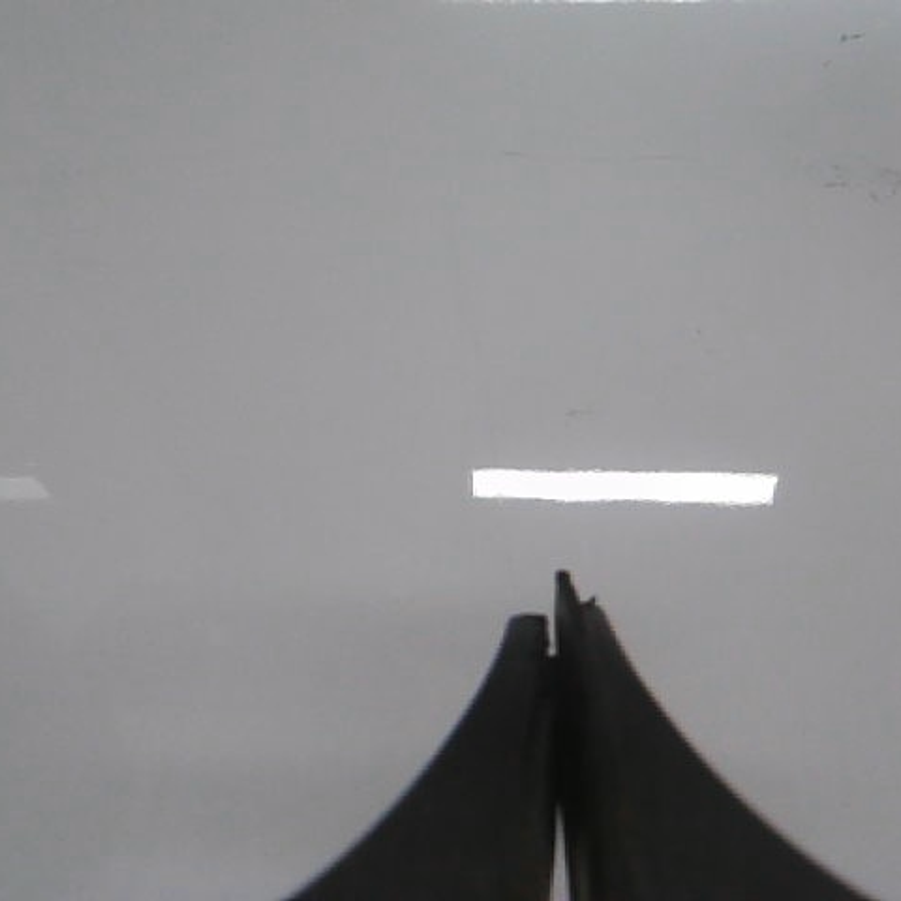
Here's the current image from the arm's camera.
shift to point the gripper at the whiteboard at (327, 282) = 82 mm to the left / 3 mm up
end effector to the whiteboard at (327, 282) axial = 241 mm
